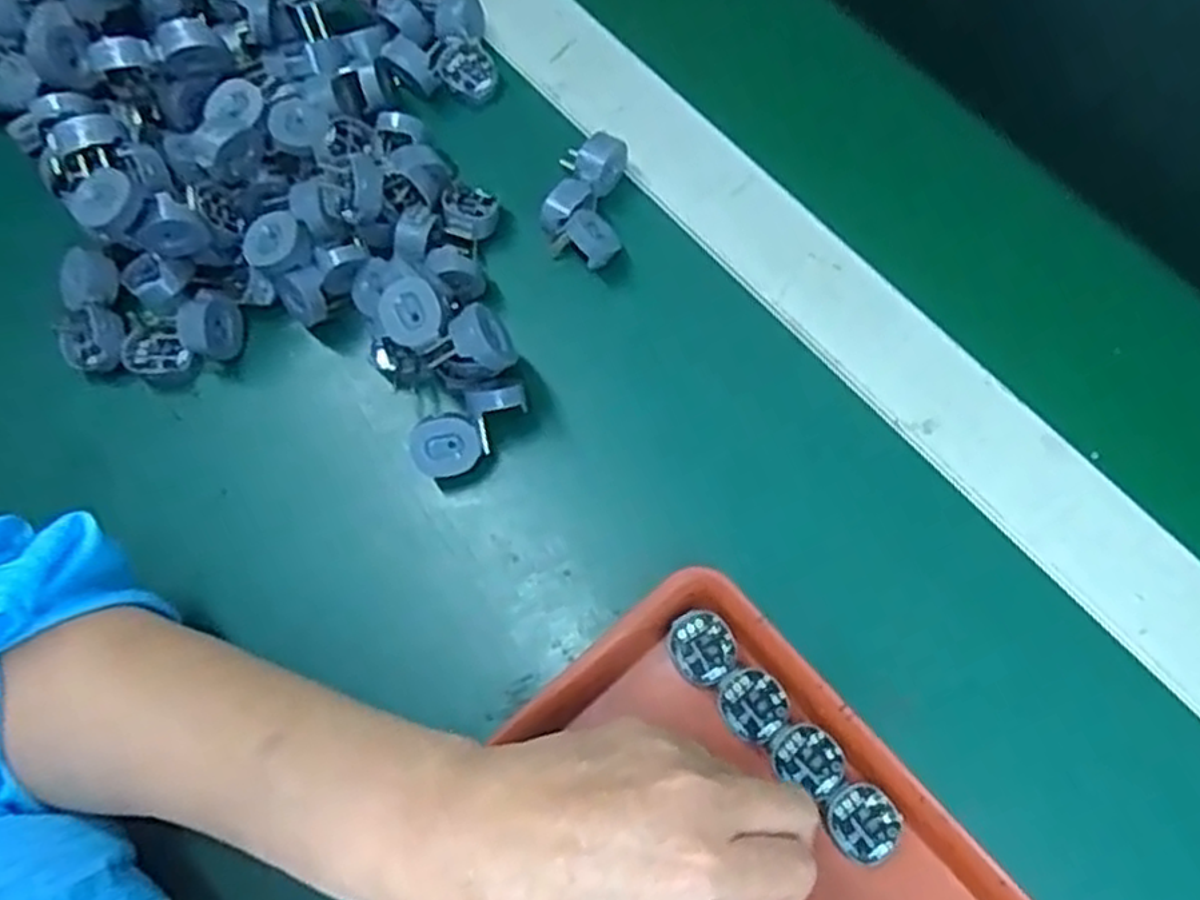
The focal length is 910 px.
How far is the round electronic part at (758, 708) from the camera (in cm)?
35.4
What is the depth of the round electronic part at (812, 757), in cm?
34.6
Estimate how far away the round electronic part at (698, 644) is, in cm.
36.2
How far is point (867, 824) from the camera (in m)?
0.336
